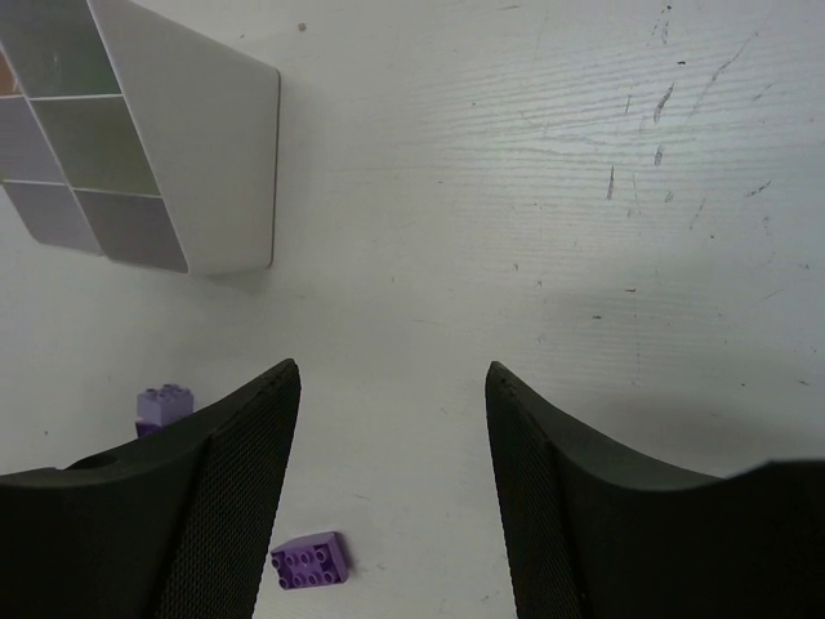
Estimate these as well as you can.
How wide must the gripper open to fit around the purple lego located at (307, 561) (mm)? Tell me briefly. Close to 34 millimeters.
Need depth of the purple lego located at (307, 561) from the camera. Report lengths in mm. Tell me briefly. Looks like 369 millimeters.
